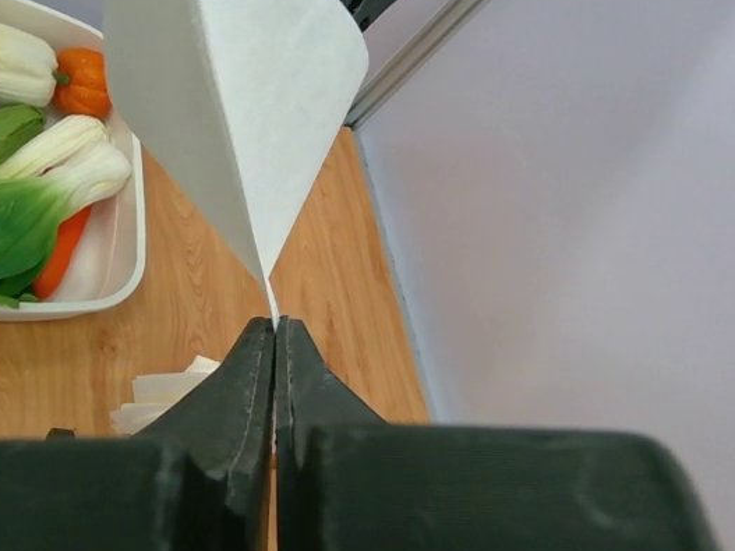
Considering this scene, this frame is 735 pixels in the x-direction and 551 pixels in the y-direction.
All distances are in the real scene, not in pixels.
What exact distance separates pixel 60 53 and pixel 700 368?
730 millimetres

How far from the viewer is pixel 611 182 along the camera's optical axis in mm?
710

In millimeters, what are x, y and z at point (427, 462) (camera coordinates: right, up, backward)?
(3, -10, -34)

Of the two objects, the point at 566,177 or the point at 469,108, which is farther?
the point at 469,108

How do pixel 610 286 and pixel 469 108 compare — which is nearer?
pixel 610 286

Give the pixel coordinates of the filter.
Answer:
(233, 88)

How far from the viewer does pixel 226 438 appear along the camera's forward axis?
0.08 metres

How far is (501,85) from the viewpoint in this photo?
2.741 ft

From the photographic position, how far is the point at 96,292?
1.820ft

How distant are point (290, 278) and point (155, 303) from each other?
0.20 meters

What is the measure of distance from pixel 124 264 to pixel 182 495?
0.56 metres

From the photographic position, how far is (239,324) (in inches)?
26.66

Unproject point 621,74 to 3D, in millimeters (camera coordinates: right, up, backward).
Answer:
(281, 226, -717)

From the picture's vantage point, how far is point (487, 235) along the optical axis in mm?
820

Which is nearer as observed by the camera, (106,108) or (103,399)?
(103,399)

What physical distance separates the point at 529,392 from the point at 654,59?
39.5 cm

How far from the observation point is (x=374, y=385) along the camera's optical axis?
778mm

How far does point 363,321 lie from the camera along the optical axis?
0.82 metres
